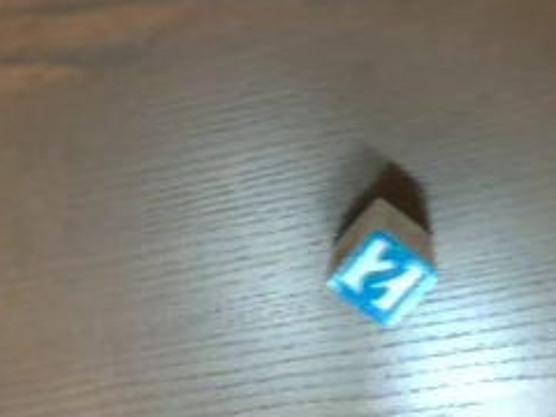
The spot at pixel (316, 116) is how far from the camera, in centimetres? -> 27.8
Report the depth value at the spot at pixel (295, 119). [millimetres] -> 280
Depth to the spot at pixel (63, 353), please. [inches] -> 13.1
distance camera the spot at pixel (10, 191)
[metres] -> 0.307
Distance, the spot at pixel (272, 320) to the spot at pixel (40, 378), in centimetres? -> 10.7
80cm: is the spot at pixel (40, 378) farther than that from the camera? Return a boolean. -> false
